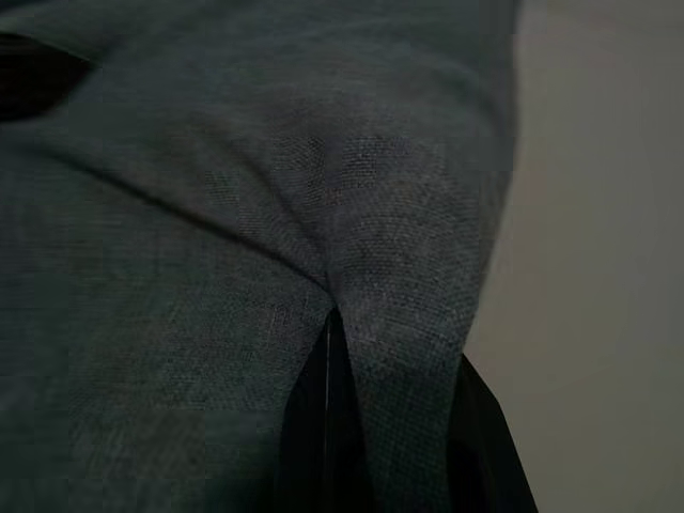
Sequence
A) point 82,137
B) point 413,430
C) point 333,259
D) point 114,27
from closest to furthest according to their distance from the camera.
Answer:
point 413,430 → point 333,259 → point 82,137 → point 114,27

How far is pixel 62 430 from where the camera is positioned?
8.4 centimetres

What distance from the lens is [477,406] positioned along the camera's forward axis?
0.223 ft

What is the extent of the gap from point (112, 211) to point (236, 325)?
1.91 inches

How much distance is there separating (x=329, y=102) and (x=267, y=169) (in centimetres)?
2.4

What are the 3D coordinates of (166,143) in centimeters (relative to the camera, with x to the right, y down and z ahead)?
(-4.9, -2.9, 12.0)

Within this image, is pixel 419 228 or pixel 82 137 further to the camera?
pixel 82 137

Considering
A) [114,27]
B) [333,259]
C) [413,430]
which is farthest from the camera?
[114,27]

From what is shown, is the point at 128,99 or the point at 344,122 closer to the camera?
the point at 344,122

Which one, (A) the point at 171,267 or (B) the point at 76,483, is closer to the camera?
(B) the point at 76,483

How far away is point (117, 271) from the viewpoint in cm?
10.7

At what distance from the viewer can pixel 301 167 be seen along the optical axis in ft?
0.35

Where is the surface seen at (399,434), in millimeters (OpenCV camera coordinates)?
(9, 28, 65)

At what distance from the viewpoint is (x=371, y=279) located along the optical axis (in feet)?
0.26

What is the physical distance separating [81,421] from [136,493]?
19 millimetres

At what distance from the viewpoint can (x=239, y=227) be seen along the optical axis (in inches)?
4.31

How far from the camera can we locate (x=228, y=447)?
0.08 metres

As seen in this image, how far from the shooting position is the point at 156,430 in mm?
84

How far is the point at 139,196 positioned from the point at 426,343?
88 millimetres

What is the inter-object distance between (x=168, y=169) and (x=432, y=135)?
69mm

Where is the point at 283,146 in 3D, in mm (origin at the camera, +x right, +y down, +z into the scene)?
(-15, -26, 111)

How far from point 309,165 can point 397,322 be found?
5.0cm

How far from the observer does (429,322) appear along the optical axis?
0.07 meters
